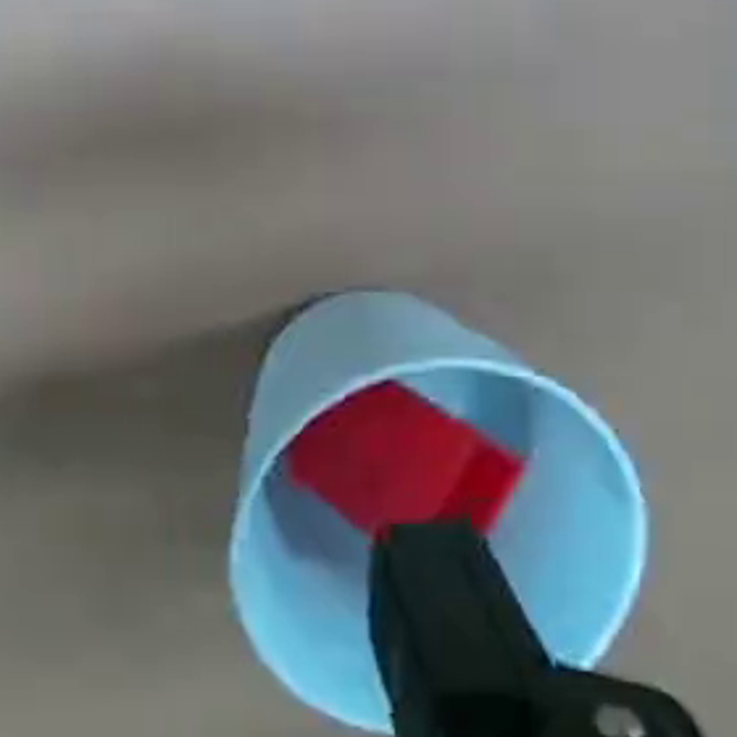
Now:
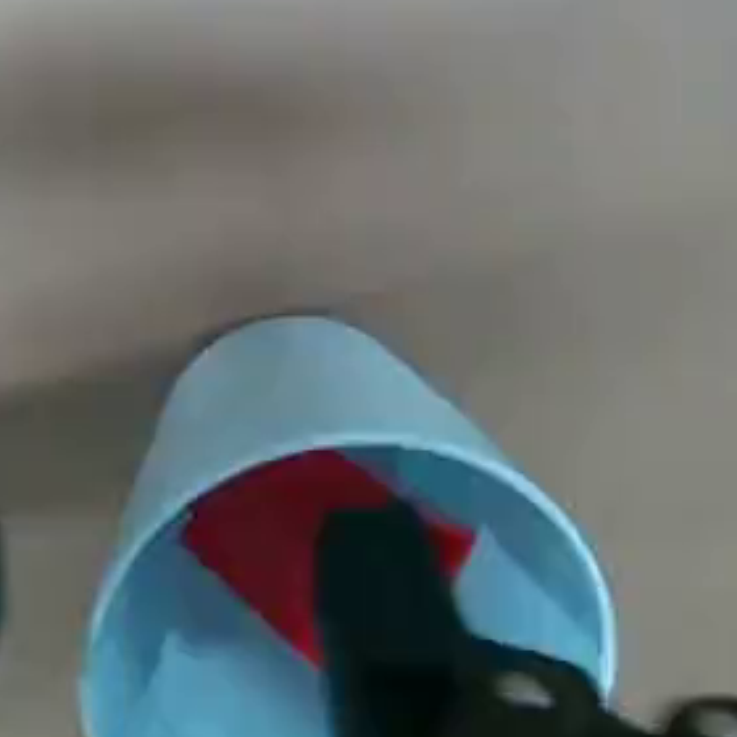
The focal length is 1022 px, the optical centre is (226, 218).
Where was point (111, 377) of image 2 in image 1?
[215, 343]
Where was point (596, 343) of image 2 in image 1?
[619, 313]
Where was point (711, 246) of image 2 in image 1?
[715, 231]
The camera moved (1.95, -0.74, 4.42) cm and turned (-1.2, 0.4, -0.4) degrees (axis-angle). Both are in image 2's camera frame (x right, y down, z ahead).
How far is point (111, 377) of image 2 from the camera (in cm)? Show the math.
In image 1: (215, 343)
Lens distortion: small
Corrected for the turn = (215, 343) rotated by (1.2, -0.4, 0.4) degrees = (207, 321)
Parallax in x = 207 − 111 = 96 px
Pixels from centre = 207 − 226 = -19 px
Depth = (focal length × move right − pixels from centre × move ahead) / parallax = (1022 × 1.95 − (-19) × 4.42) / 96 = (1992.9 − (-83.98)) / 96 = 2076.88 / 96 = 21.6 cm
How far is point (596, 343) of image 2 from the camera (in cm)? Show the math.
In image 1: (619, 313)
Lens distortion: small
Corrected for the turn = (619, 313) rotated by (1.2, -0.4, 0.4) degrees = (610, 294)
Parallax in y = 294 − 343 = -49 px
Pixels from centre = 294 − 218 = 76 px
Depth = (focal length × move down − pixels from centre × move ahead) / parallax = (1022 × (-0.74) − 76 × 4.42) / (-49) = (-756.28 − 335.92) / (-49) = -1092.2 / (-49) = 22.3 cm
